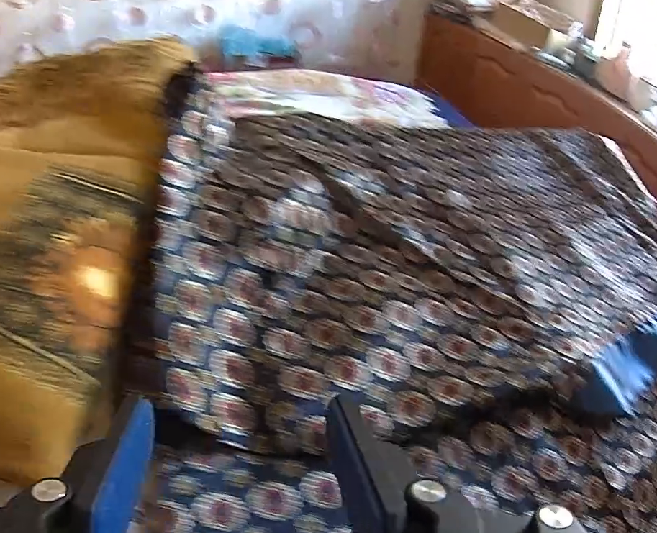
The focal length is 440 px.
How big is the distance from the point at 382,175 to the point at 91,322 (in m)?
0.228

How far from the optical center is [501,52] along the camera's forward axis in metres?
1.652

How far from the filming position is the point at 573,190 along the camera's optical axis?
0.380m

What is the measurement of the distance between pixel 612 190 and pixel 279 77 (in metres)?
1.071

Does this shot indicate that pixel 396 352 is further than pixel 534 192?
No

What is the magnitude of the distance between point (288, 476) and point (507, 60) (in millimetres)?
1916

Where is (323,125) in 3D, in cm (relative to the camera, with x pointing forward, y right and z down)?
(34.5, -0.1, -11.2)

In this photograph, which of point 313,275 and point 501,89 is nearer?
point 313,275

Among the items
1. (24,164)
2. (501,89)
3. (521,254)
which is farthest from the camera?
(501,89)

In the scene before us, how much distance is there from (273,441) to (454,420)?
8.2 centimetres

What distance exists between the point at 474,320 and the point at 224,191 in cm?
15.3

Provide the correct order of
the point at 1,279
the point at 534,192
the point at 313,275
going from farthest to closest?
the point at 534,192, the point at 313,275, the point at 1,279

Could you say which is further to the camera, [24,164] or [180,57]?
[180,57]

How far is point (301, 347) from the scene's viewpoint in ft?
0.653

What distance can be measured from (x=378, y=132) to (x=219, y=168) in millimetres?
163

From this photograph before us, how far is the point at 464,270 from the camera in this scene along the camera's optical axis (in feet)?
0.850

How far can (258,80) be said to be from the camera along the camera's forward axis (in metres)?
1.207

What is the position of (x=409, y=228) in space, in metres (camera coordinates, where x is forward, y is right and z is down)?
(0.278, 0.051, -0.024)

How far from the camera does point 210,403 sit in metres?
0.166

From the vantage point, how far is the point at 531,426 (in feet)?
0.633

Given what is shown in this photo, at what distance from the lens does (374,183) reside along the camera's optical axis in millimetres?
302

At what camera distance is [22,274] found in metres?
0.133

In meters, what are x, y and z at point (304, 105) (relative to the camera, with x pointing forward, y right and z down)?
(1.097, -0.049, -0.415)
